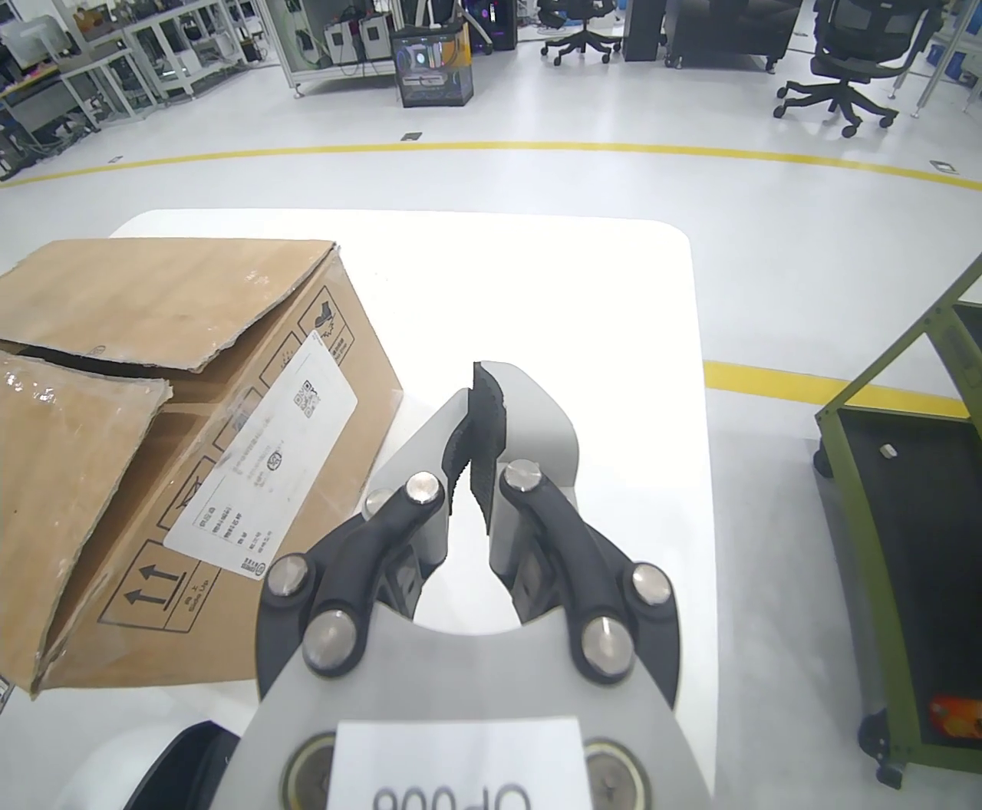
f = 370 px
Quick question, how long is the white label at (x=233, y=524)? Roughly is fine. Tell me briefly.
The estimated length of the white label at (x=233, y=524) is 13 cm.
